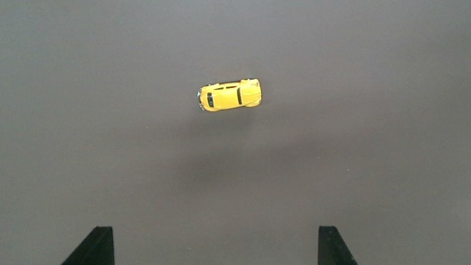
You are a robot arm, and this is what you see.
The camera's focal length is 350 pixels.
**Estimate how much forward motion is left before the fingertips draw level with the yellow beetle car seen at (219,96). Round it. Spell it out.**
forty-three centimetres

